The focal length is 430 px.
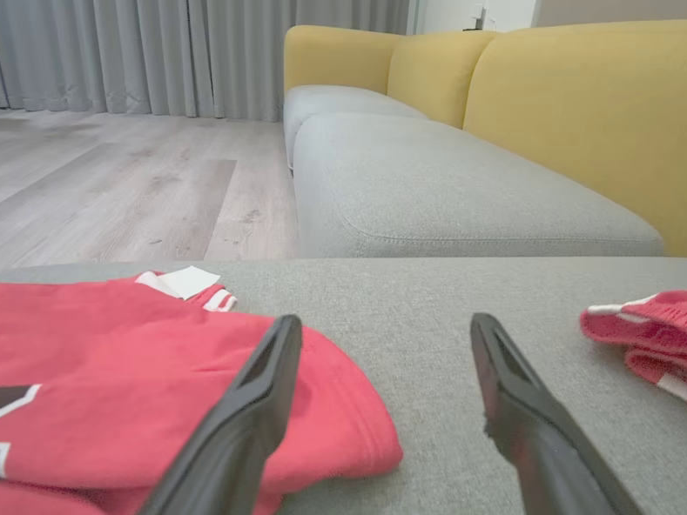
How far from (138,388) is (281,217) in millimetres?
1389

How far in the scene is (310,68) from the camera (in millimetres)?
2667

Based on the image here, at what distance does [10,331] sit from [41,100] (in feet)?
12.657

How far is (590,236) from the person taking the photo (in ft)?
2.002

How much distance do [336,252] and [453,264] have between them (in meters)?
0.249

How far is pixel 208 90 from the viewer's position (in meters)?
3.432

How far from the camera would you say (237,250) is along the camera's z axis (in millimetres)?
1287

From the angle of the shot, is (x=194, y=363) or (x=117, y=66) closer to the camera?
(x=194, y=363)

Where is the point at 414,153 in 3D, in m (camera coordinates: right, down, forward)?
(0.147, -0.213, 0.888)

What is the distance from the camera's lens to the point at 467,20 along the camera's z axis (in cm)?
229.3

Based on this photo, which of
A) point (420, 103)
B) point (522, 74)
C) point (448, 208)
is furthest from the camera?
point (420, 103)

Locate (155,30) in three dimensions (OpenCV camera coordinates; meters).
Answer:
(-1.312, -1.592, 3.231)

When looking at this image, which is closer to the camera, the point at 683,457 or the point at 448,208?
the point at 683,457

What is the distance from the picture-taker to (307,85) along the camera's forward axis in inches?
98.68

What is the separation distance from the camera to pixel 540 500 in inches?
2.46

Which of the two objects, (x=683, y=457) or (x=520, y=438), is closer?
(x=520, y=438)

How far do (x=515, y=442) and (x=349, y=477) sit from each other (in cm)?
10.2

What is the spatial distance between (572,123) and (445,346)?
0.932 m

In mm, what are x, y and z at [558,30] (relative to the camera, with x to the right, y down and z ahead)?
(577, -611, 1130)

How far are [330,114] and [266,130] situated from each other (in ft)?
5.950

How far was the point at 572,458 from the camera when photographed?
0.197ft

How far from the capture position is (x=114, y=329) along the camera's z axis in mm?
226

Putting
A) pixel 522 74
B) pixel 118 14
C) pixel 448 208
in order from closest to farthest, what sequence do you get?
pixel 448 208 < pixel 522 74 < pixel 118 14
